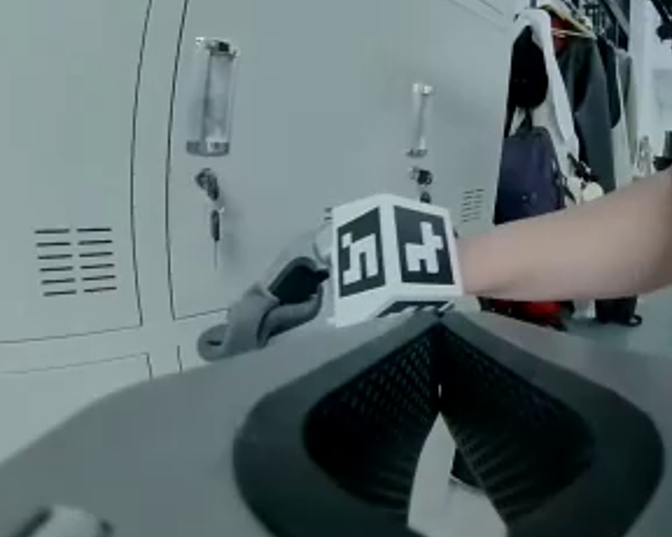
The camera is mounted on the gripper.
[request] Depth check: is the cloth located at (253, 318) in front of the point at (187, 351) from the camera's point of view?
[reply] Yep.
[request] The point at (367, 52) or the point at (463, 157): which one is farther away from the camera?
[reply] The point at (463, 157).
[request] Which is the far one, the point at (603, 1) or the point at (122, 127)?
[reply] The point at (603, 1).
